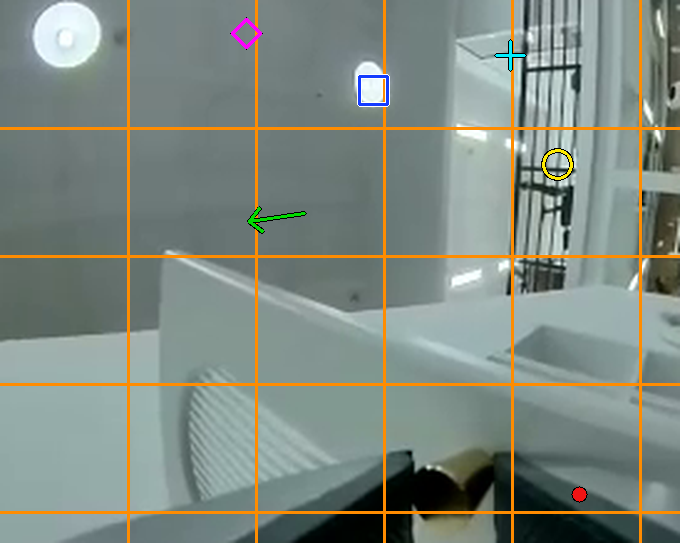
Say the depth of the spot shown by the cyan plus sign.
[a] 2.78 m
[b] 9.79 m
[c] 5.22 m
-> c
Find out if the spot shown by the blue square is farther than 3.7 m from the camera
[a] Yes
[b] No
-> a
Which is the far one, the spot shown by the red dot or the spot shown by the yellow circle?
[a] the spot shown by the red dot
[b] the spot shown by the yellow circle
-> b
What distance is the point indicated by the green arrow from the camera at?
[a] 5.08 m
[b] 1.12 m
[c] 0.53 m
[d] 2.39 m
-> a
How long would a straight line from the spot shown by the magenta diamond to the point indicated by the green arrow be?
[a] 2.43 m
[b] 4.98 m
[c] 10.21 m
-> a
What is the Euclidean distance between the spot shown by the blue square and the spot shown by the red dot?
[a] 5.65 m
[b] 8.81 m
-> a
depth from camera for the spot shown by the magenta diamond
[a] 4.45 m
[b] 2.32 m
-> a
